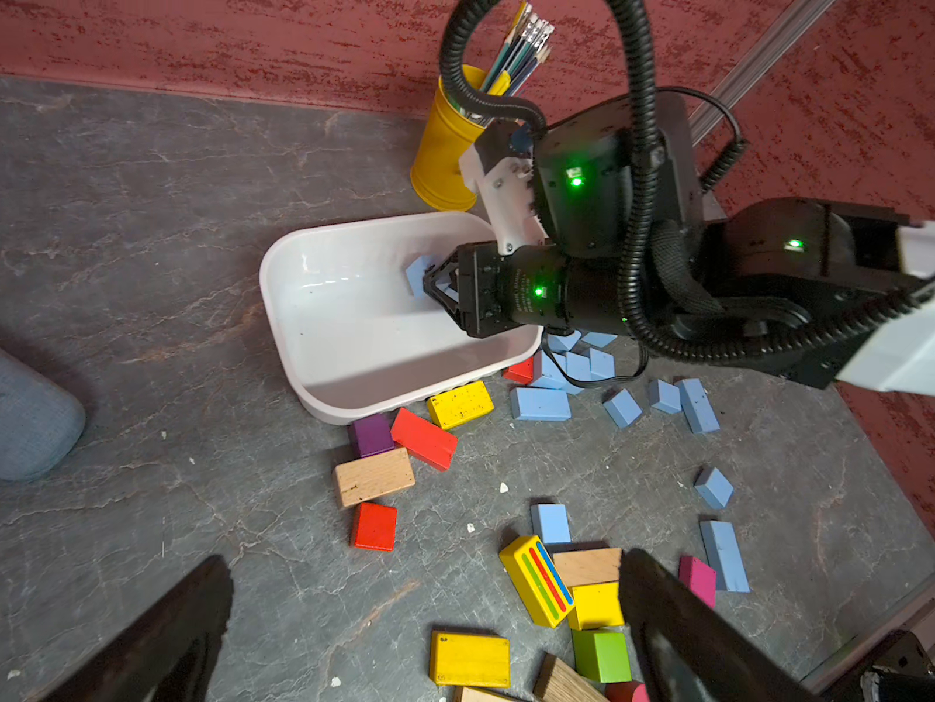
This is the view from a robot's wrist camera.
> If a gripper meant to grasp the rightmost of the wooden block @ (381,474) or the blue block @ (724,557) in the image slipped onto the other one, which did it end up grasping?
the wooden block
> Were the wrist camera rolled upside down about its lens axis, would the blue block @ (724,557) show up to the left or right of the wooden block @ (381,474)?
left
